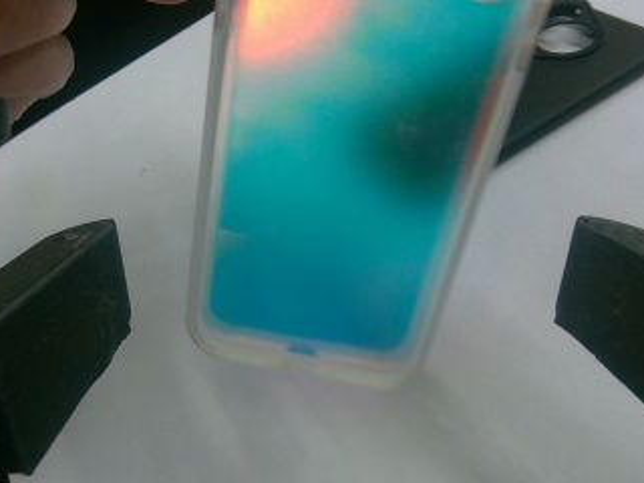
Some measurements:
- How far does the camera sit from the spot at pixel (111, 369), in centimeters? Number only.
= 21.3
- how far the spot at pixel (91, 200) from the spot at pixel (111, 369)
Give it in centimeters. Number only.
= 13.5
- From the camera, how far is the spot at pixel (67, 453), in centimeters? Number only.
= 19.3
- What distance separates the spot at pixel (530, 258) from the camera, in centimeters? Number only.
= 19.1
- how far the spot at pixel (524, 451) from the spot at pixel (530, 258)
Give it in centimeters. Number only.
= 7.9
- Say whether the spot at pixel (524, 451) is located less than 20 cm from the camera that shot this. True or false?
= True
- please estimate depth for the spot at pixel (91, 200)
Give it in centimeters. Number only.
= 29.6
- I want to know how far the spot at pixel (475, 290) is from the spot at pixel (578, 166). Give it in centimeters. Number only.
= 8.4
